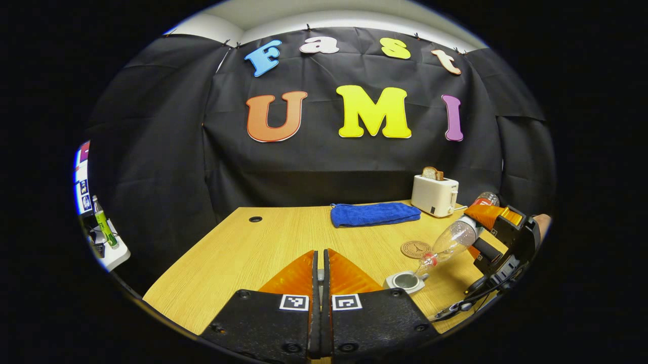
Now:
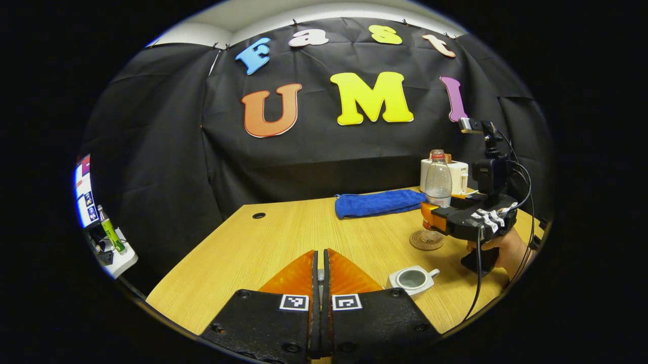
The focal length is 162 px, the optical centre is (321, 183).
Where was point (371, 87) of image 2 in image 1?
[375, 101]
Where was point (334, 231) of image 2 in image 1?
[331, 238]
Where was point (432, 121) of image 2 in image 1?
[428, 139]
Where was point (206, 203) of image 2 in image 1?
[200, 202]
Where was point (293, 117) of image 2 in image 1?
[296, 125]
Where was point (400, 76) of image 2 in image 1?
[403, 92]
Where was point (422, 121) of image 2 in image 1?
[419, 138]
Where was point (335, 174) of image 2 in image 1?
[331, 183]
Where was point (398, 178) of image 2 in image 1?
[391, 191]
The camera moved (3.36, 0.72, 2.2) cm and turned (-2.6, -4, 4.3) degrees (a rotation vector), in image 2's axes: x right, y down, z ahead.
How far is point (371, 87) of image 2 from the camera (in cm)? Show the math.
Match in image 1: (375, 101)
Lens distortion: too large to triangulate
Estimated depth ≈ 55.9 cm
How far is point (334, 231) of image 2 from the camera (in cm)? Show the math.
Match in image 1: (331, 238)
Lens distortion: too large to triangulate
Estimated depth ≈ 42.1 cm
